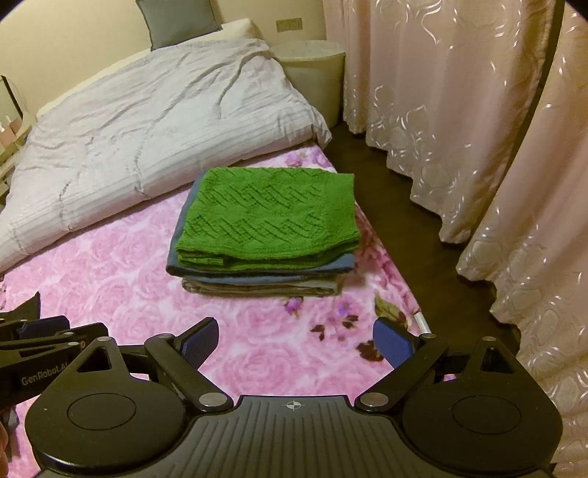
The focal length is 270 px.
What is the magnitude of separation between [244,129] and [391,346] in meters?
0.694

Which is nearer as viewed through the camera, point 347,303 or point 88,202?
point 347,303

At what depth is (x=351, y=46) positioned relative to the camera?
43.20 inches

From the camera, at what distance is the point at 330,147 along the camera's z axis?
1532mm

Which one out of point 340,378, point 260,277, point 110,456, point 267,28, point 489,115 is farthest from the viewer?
point 267,28

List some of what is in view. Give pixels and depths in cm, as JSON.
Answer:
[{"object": "green knitted garment", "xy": [268, 217], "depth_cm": 44.8}, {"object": "dark floor", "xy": [397, 206], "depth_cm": 124.2}, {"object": "grey-olive garment", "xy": [257, 287], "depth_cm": 47.2}, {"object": "pink rose-patterned blanket", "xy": [110, 265], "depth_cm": 59.5}]

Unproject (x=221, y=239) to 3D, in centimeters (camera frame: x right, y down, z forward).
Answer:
(-11.5, -2.5, 42.0)

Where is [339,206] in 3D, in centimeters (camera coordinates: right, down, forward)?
(7.1, -7.7, 42.7)

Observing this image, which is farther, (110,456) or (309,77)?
(309,77)

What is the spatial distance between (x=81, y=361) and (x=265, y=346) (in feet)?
1.308

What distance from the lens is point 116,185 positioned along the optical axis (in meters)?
0.632

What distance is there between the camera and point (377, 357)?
1.316 feet

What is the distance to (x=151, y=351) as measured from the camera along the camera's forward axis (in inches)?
3.07

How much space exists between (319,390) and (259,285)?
0.664 feet

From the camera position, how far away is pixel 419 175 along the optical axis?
1.088m

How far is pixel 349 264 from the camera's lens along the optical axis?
42.1cm

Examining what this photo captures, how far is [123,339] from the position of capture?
484 millimetres

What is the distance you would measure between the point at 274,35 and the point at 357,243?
1693 millimetres
